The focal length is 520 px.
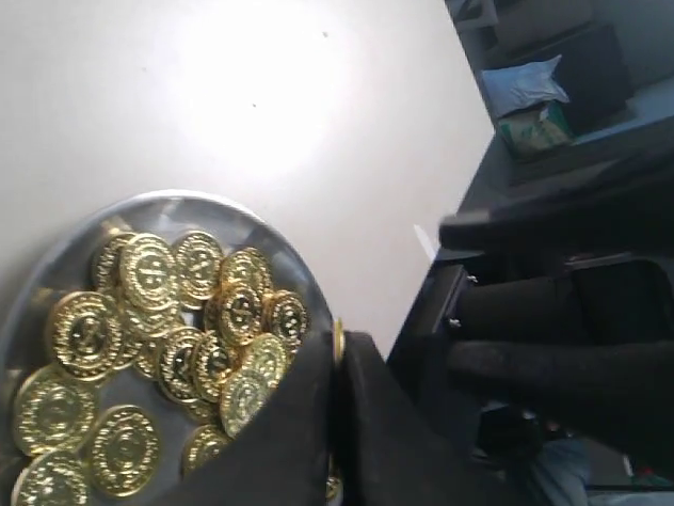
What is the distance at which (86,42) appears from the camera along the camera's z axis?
9.58 inches

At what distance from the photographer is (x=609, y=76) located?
3.215 m

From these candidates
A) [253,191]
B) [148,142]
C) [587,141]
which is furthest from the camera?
[587,141]

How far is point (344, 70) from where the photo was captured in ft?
1.484

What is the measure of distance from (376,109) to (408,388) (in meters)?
0.251

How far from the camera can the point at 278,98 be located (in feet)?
1.185

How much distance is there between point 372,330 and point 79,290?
229 millimetres

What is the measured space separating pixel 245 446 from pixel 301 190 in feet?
0.971

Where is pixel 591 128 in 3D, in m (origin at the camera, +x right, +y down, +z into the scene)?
(1.642, -0.804, 3.390)

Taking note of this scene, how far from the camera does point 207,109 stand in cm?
30.1

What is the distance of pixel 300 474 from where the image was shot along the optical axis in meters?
0.066

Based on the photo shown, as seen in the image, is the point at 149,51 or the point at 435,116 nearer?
the point at 149,51

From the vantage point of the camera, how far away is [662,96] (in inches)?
127.29

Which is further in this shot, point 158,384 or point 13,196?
point 158,384

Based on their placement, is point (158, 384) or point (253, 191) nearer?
point (158, 384)

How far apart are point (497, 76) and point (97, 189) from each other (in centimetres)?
352.8

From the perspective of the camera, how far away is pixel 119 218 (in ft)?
0.761

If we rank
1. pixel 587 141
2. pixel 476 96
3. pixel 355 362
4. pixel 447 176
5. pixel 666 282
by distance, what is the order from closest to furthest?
pixel 355 362, pixel 666 282, pixel 447 176, pixel 476 96, pixel 587 141

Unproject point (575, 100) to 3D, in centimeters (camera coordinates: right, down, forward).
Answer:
(152.0, -97.1, 334.1)

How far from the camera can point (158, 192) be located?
24.6 cm

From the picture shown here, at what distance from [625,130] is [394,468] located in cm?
374.0

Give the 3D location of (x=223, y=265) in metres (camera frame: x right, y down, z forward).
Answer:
(-0.060, 0.006, 0.276)

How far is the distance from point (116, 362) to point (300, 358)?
14.7cm
